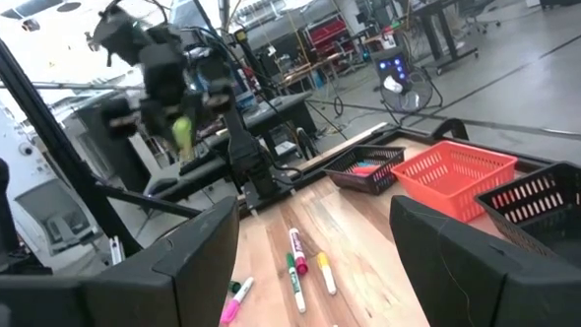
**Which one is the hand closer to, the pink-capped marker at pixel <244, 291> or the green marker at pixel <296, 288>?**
the green marker

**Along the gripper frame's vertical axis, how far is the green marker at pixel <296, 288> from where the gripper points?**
down by 0.284 m

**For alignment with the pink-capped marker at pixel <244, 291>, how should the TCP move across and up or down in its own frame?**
left by 0.073 m, down by 0.328 m

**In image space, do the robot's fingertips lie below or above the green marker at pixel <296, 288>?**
above

